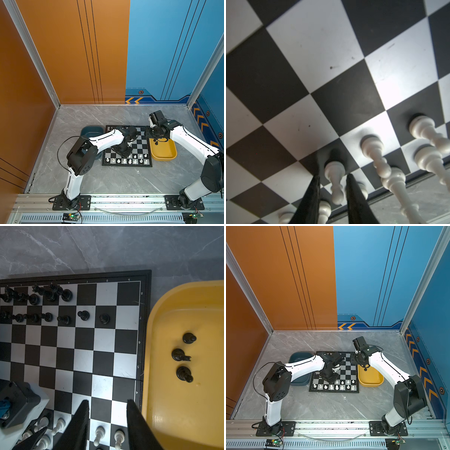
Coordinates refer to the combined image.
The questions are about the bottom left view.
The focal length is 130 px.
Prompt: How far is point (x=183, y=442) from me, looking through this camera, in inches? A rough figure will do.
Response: 8 inches

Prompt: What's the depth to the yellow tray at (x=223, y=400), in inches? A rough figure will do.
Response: 7 inches

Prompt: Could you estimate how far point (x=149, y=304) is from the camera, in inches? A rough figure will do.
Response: 8 inches

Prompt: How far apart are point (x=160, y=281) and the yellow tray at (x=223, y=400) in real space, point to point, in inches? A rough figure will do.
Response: 7 inches

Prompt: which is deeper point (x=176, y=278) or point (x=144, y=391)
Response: point (x=176, y=278)

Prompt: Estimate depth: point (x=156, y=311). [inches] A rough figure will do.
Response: 6 inches

